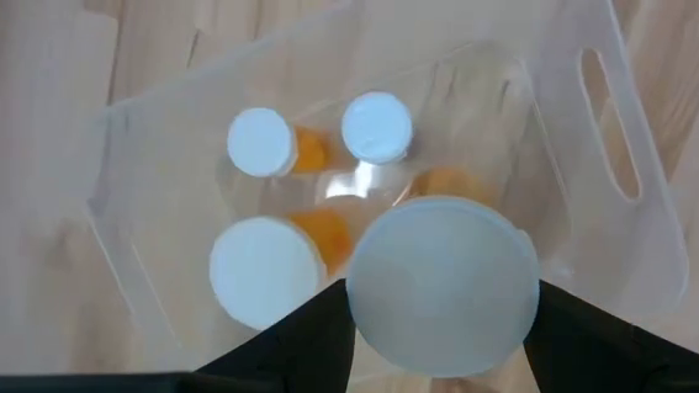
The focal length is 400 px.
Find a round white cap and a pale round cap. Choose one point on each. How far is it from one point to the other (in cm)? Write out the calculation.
Round white cap: at (376, 117), depth ≈ 14.2 cm
Pale round cap: at (261, 139), depth ≈ 14.7 cm
Gap across the image ≈ 4.3 cm
Depth gap = 14.7 - 14.2 = 0.5 cm
Straight-line distance = sqrt(gap across the image^2 + depth gap^2) = sqrt(4.3^2 + 0.5^2) = 4.3 cm
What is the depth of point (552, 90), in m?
0.198
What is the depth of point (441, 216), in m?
0.082
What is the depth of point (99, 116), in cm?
22.3
